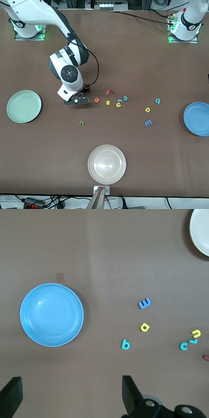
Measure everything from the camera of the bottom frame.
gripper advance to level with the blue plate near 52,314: 383 millimeters.
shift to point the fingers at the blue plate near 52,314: Left by 91 millimeters and up by 30 millimeters.
